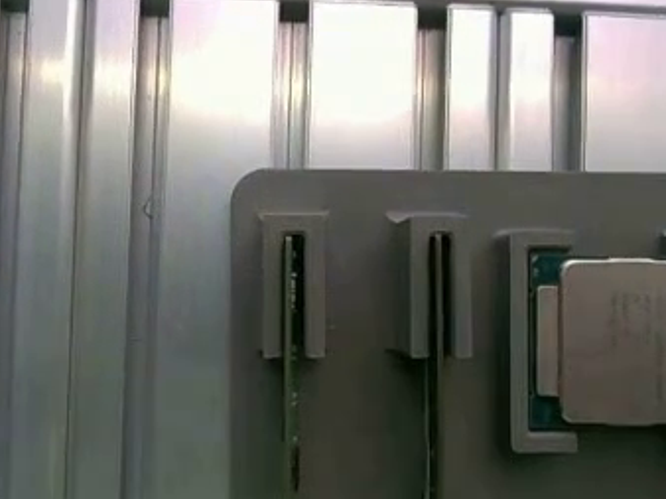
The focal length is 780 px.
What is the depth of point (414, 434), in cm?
21.0
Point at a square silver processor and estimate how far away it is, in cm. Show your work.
Location: (631, 312)
Endpoints: (631, 259), (631, 425)
Size in pixels = 425 - 259 = 166 px
True size ≈ 4.3 cm
Distance = focal length × true size / size in pixels = 780 × 4.3 / 166 = 20.2 cm
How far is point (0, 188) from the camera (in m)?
0.220
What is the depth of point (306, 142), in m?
0.220
